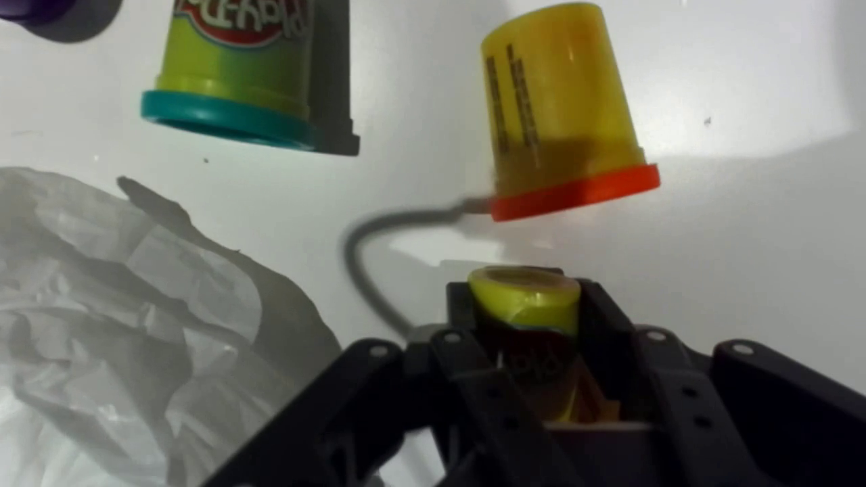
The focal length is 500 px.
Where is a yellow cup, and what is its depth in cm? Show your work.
Position in the image: (572, 164)
Endpoints: (490, 121), (624, 94)
Size in the image = √((624 - 490)² + (121 - 94)²) = 137 px
True size ≈ 3.8 cm
Distance = focal length · true size / size in the image = 500 · 3.8 / 137 = 13.9 cm
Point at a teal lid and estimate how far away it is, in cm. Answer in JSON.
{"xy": [199, 113], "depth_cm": 13.3}
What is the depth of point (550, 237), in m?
0.186
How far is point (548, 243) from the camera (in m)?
0.186
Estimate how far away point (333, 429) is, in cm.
9.3
